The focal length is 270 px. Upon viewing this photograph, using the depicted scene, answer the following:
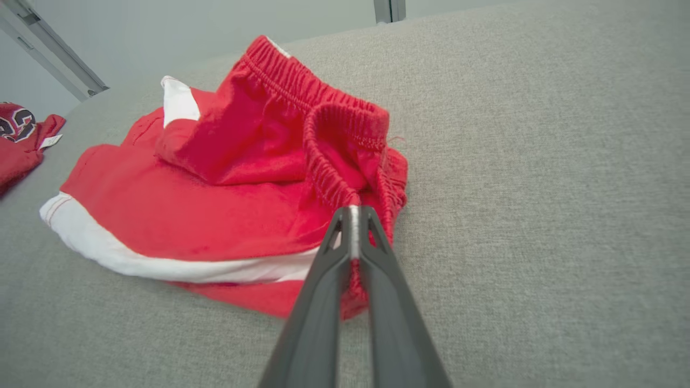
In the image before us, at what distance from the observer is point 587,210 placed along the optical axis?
0.142m

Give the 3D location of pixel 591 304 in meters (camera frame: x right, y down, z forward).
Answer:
(0.115, 0.051, 0.120)

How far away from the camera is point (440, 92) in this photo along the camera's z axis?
0.221m

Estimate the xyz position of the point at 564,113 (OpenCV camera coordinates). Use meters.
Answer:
(0.152, -0.056, 0.180)

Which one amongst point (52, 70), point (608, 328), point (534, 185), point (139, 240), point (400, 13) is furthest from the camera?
point (52, 70)

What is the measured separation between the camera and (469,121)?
19.5cm

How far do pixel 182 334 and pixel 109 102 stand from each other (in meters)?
0.437

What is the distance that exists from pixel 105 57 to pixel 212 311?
3.543 feet

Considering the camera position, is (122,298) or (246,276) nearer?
(246,276)

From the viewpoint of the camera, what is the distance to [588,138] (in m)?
0.165

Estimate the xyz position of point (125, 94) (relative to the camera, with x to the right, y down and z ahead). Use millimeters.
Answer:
(-351, -160, 411)

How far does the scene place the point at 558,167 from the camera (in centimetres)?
15.9

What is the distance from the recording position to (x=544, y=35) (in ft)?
0.794

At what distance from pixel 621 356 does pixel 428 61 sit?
9.78 inches

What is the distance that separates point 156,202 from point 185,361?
10.9cm

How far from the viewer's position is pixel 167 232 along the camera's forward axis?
0.175m

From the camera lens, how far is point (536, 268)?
0.133 meters

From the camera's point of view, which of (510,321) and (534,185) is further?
(534,185)

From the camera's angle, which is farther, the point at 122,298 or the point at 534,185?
the point at 122,298

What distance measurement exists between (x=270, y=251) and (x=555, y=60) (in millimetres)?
270

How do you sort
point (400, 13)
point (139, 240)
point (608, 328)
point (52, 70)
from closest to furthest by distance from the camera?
point (608, 328) → point (139, 240) → point (400, 13) → point (52, 70)

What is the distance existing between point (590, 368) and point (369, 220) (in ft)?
0.389

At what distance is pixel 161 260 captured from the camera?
16.5 centimetres
